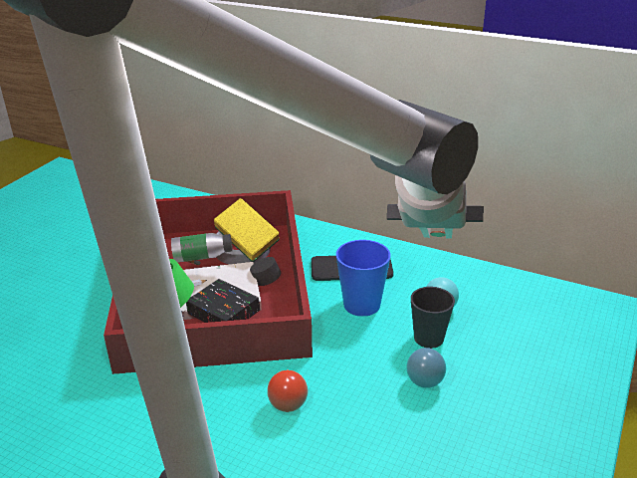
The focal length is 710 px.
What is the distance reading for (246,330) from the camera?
3.415 ft

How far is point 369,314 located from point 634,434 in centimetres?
119.3

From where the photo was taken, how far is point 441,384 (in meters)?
1.030

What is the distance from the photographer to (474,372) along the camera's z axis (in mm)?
1050

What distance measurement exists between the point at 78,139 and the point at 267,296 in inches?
30.93

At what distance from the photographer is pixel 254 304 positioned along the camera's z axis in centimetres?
112.7

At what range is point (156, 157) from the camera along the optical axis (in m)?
1.887

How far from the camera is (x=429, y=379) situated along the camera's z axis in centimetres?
99.4

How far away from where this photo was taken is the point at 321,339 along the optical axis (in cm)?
111.9

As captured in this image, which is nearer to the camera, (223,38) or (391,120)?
(223,38)

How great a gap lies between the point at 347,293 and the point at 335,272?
11.8 cm

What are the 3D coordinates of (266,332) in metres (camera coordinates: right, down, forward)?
(-0.077, 0.137, 1.047)

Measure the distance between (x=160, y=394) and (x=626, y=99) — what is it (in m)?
1.054

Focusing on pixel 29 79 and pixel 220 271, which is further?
pixel 29 79

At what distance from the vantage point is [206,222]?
1385mm

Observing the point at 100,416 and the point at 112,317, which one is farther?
the point at 112,317

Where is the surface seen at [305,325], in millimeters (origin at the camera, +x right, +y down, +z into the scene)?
(-20, 127, 1048)

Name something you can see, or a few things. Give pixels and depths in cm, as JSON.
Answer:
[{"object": "box", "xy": [222, 303], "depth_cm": 112.0}]
